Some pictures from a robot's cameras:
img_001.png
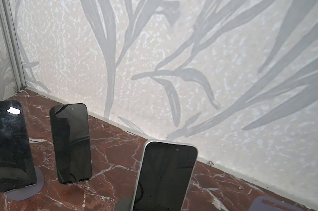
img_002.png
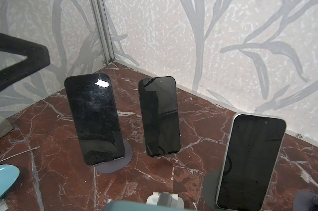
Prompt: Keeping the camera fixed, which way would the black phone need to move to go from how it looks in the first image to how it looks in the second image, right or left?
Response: Right.

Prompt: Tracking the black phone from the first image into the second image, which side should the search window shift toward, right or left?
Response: Right.

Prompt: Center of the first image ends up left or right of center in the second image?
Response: Right.

